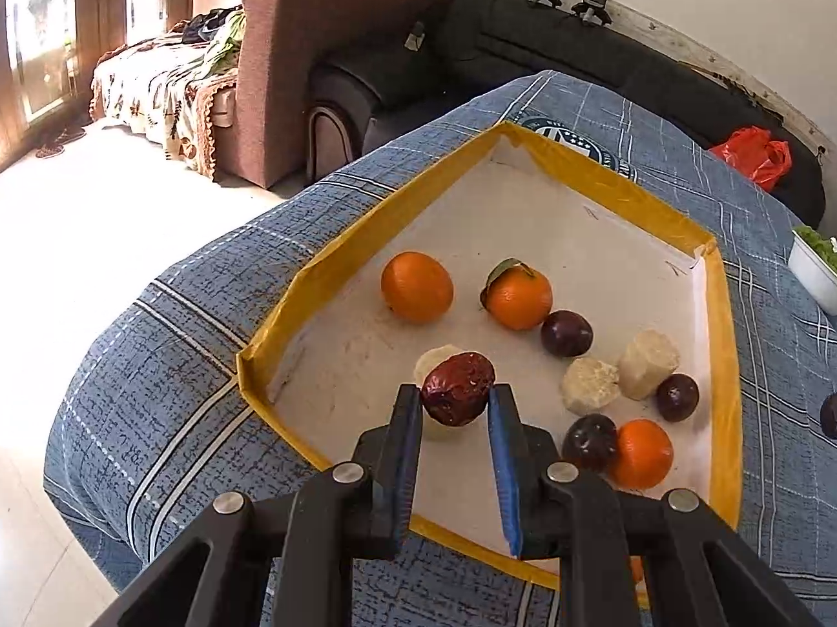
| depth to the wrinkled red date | 12 cm |
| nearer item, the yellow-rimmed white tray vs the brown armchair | the yellow-rimmed white tray |
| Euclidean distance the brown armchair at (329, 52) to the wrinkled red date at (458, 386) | 143 cm |
